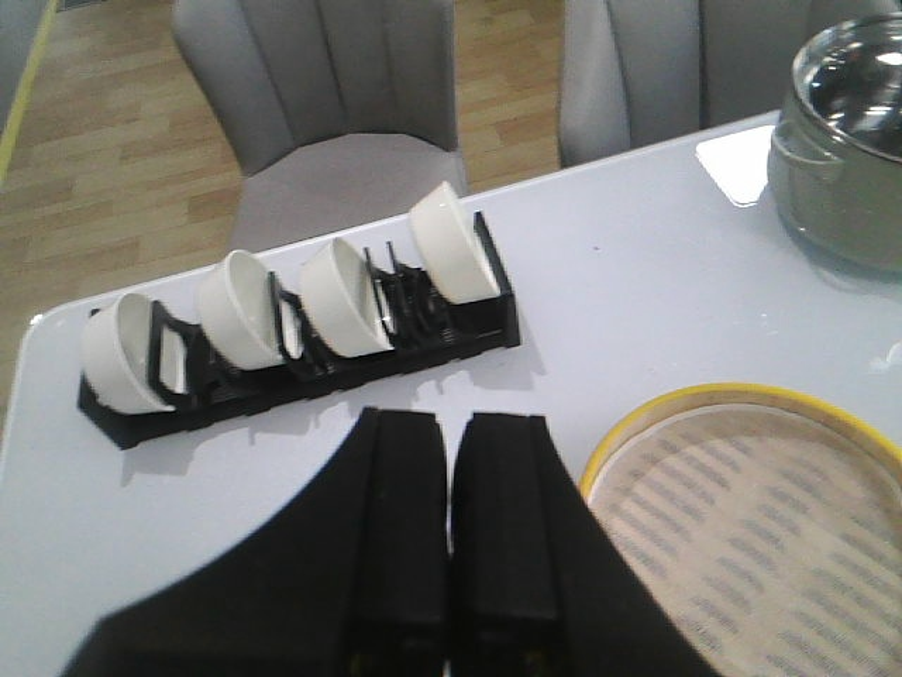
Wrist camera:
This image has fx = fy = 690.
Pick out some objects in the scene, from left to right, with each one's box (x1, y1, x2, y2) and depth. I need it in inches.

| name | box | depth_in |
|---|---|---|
| black dish rack | [78, 213, 520, 449] | 26.9 |
| white cup | [80, 293, 185, 415] | 23.9 |
| gray chair | [173, 0, 467, 251] | 57.1 |
| white cup | [196, 250, 283, 371] | 24.0 |
| white cup | [299, 238, 392, 357] | 23.7 |
| white cup | [409, 182, 500, 303] | 23.5 |
| gray chair | [558, 0, 898, 166] | 37.2 |
| round tray with yellow rim | [581, 384, 902, 677] | 17.7 |
| stainless steel pot | [768, 13, 902, 271] | 23.9 |

